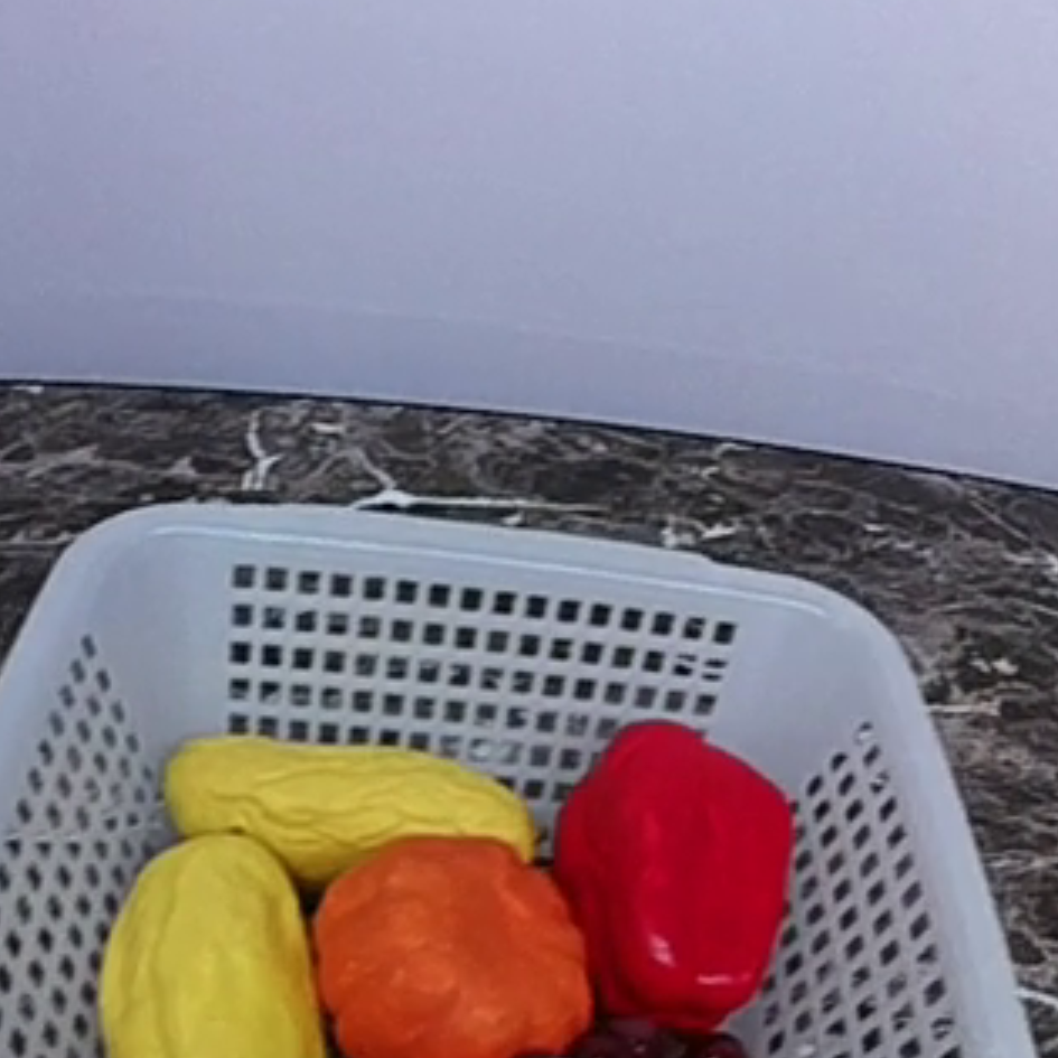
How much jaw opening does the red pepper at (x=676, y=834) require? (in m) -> 0.073 metres
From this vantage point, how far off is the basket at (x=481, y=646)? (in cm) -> 37.2 centimetres
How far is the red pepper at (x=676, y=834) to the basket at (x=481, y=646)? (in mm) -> 90 millimetres
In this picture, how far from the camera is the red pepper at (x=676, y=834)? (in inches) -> 13.2 inches
